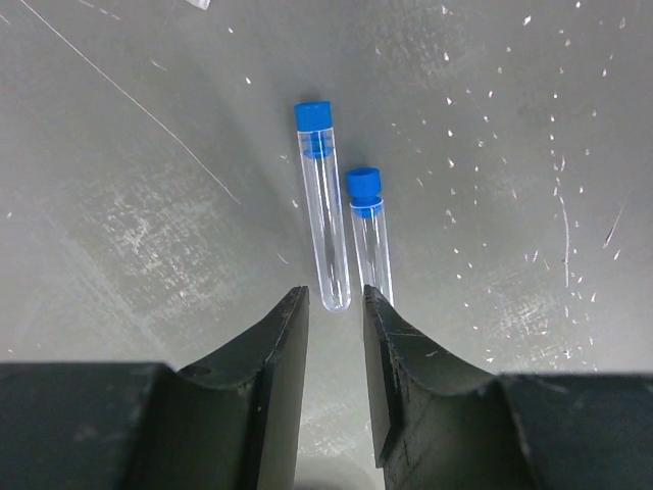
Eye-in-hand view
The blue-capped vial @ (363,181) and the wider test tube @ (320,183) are 18 mm apart.
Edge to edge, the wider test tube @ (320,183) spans 13 mm.
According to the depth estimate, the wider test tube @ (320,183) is 156 mm from the camera.
